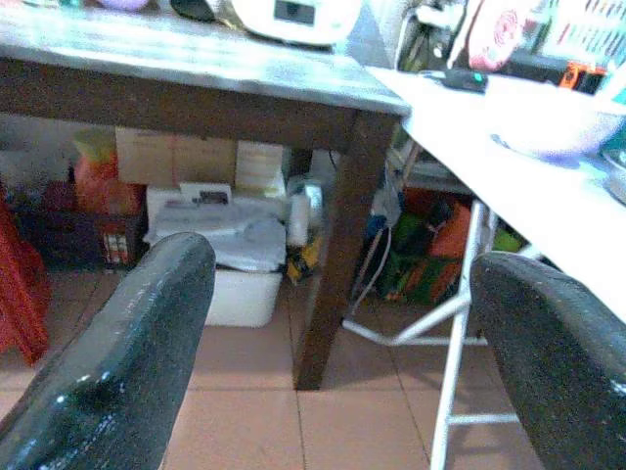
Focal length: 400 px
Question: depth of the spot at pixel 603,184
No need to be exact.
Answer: Looks like 39cm.

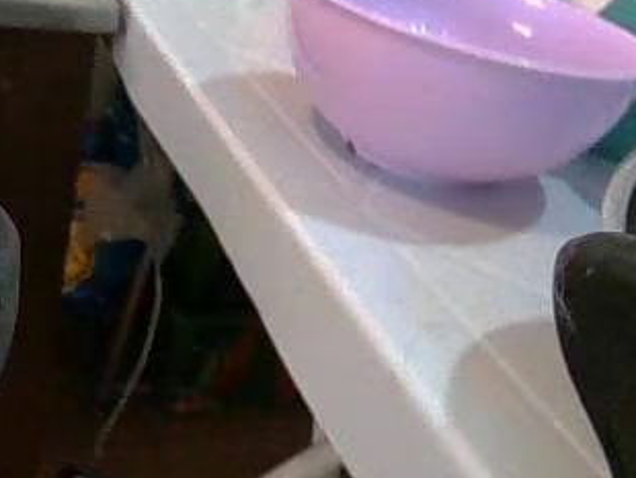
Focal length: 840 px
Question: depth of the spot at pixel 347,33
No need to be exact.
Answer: Looks like 29cm.

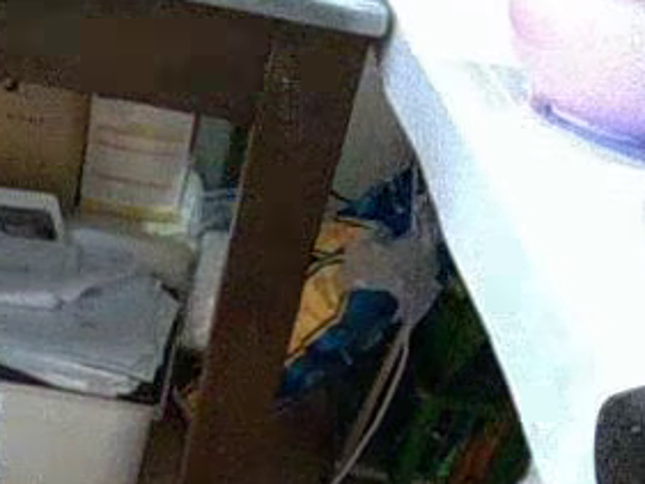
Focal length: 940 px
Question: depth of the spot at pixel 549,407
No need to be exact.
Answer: Looks like 26cm.

